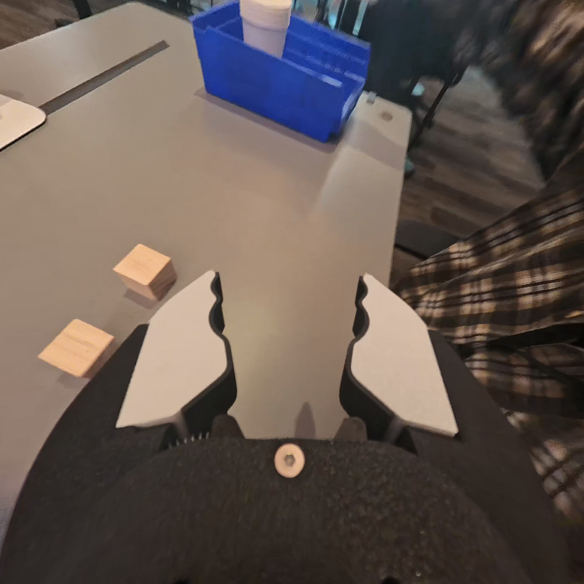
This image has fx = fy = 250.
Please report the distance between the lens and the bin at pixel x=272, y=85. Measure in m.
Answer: 0.434 m
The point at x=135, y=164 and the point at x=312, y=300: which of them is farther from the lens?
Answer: the point at x=135, y=164
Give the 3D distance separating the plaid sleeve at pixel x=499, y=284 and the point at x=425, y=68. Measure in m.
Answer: 2.109 m
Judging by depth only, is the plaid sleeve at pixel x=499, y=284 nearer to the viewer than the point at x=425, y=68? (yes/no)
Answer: yes
